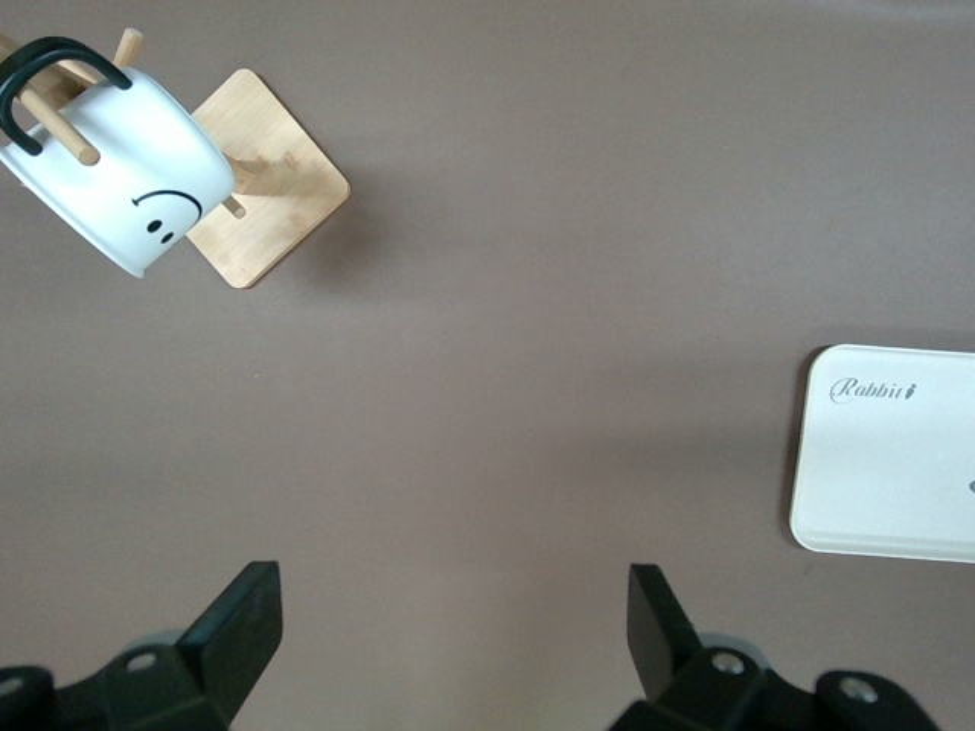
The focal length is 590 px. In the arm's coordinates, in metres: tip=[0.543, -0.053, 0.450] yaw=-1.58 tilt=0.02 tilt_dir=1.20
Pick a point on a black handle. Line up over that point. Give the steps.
Black handle: pixel (52, 49)
Where the gripper would land: (493, 396)
Gap right in the image ≈ -0.201 m
Gap up in the image ≈ 0.211 m
Image right, in the arm's axes = (cos(yaw), sin(yaw)) = (cos(-1.58), sin(-1.58)) = (-0.009, -1.000)
Image up, in the arm's axes = (-sin(yaw), cos(yaw)) = (1.000, -0.009)
Move = gap right × image right + gap up × image up = -0.201 × (-0.009, -1.000) + 0.211 × (1.000, -0.009) = (0.213, 0.199) m
Goal = tip + move = (0.543, -0.053) + (0.213, 0.199) = (0.756, 0.146) m
Distance to move = √(0.213² + 0.199²) = 0.291 m
Already lined up (within 0.02 m)? 0.291 ≥ 0.02, so no
